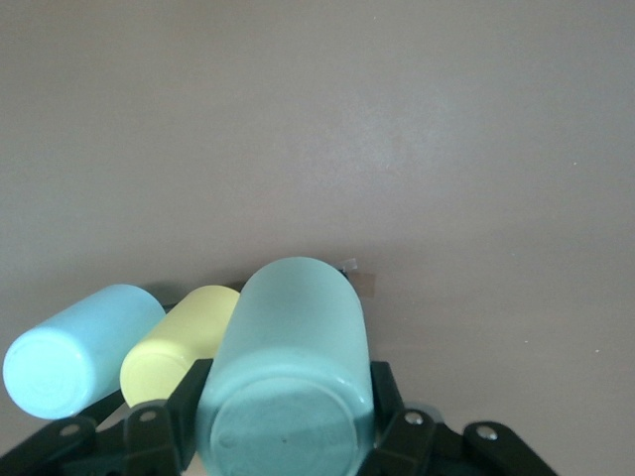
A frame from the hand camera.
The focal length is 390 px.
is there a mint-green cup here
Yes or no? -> Yes
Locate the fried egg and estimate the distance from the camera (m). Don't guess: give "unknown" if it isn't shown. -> unknown
